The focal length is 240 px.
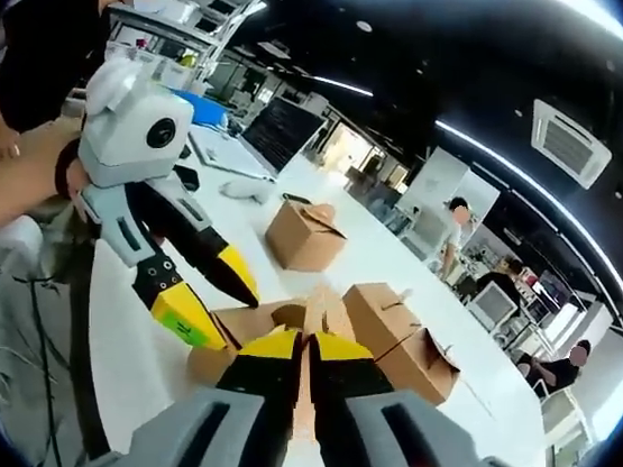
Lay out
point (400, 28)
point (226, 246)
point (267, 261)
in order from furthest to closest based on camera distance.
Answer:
point (400, 28), point (267, 261), point (226, 246)

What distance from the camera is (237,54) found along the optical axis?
4295 mm

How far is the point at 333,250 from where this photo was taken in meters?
0.420

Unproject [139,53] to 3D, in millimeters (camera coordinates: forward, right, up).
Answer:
(1085, -1391, 1440)

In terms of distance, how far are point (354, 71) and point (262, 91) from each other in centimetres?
222.8

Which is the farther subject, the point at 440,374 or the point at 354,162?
the point at 354,162

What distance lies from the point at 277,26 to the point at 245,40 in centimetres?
132.8

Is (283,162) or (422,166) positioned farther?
(422,166)

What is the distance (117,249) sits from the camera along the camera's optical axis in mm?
102

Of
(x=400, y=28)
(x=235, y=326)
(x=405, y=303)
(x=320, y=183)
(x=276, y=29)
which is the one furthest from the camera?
(x=276, y=29)

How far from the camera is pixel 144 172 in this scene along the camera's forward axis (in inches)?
5.25

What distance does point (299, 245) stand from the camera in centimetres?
37.0

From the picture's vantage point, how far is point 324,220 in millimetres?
400

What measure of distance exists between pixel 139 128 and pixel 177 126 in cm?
2.9

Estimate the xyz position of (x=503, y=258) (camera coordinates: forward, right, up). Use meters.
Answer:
(4.097, 4.430, -0.651)

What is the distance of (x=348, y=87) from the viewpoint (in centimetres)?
428.5

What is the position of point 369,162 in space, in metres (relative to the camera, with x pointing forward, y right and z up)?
(4.998, 1.313, 1.582)

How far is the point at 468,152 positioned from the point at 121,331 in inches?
209.33

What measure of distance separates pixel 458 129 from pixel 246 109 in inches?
178.92

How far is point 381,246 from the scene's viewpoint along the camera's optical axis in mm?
850

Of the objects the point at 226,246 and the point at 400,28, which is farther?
the point at 400,28

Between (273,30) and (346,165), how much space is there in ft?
11.283

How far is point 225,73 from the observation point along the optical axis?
4459 millimetres
